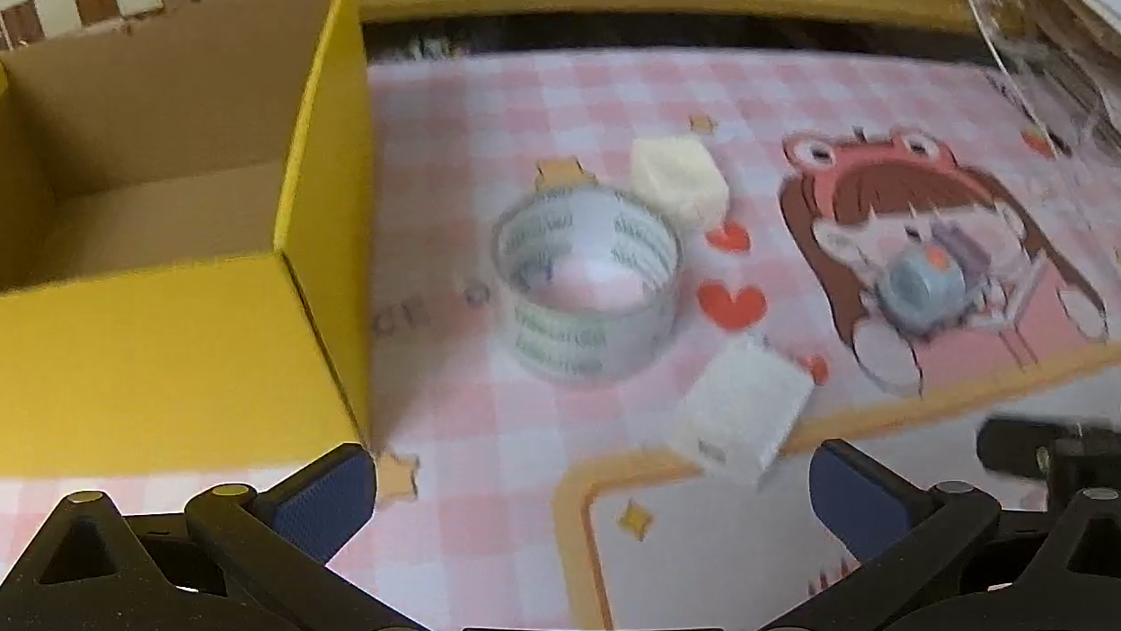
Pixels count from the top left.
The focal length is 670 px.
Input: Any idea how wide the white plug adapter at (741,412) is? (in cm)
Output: 4.3 cm
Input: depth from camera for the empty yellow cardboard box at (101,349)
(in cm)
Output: 17.6 cm
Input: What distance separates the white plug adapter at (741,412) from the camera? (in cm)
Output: 24.9 cm
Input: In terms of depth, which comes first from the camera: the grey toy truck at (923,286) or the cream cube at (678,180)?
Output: the grey toy truck
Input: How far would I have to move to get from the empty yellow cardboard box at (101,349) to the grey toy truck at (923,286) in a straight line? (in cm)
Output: 33.9 cm
